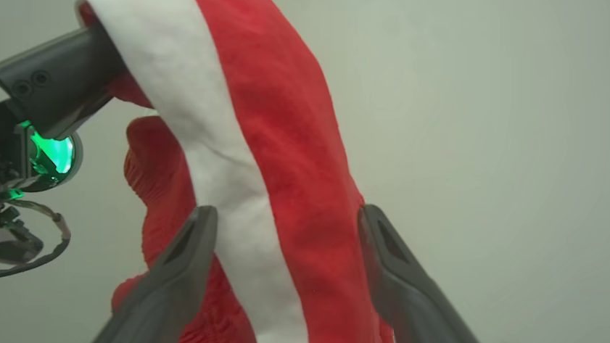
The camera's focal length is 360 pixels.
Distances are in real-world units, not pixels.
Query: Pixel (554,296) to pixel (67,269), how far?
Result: About 0.778 meters.
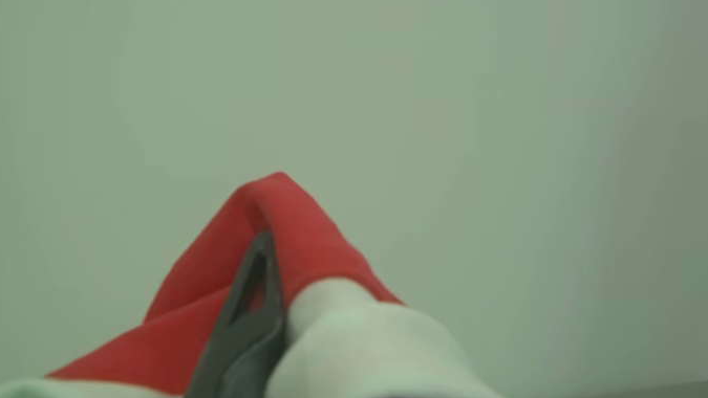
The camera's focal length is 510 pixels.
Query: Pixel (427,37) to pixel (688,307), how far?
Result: About 0.820 meters.
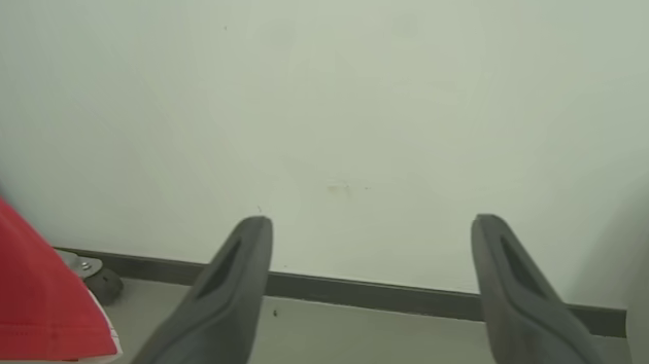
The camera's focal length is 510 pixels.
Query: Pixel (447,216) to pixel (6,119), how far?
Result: About 0.680 meters.
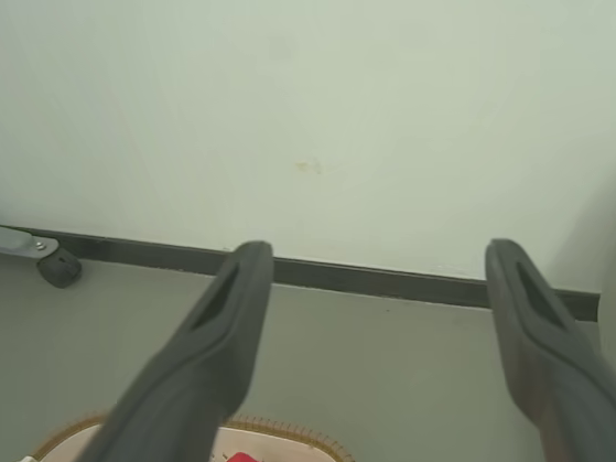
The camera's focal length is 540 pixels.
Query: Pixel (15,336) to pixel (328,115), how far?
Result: About 0.561 meters.
